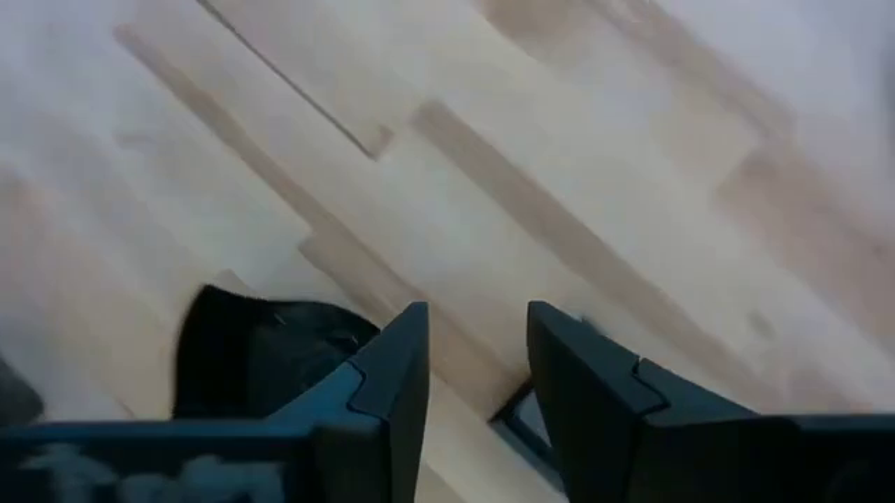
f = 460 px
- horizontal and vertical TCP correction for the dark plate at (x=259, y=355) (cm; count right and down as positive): [-10.0, 6.9]
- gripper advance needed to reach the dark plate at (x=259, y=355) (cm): 8.9
